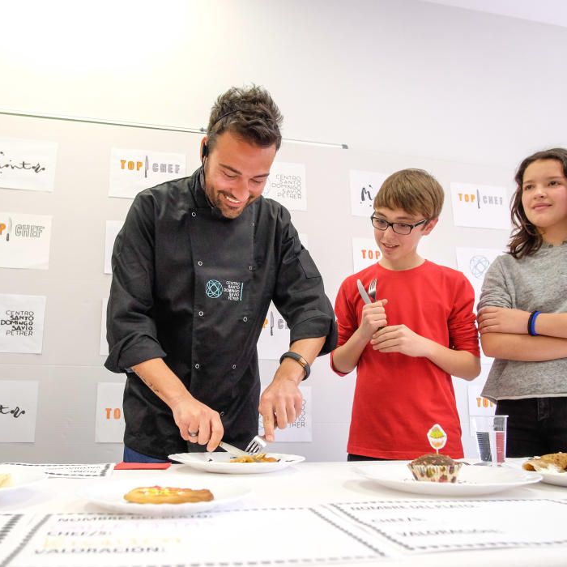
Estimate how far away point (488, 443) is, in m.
1.086
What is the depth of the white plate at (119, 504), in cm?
67.7
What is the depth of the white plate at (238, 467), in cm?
105.0
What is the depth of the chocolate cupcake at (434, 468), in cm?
91.3
